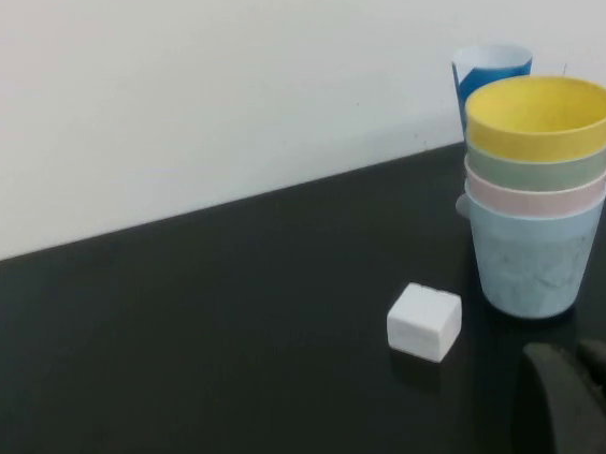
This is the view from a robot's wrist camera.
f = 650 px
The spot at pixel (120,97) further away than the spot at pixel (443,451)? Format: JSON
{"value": true}
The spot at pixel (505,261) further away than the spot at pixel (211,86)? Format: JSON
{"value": false}
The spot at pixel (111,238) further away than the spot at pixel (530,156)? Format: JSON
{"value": true}
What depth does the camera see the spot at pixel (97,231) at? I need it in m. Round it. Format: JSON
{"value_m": 0.58}
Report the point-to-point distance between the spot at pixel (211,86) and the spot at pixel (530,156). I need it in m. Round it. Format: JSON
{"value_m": 0.30}
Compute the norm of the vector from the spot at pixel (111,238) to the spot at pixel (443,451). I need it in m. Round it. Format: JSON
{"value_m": 0.36}
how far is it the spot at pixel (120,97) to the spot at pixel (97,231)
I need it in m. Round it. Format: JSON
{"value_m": 0.13}
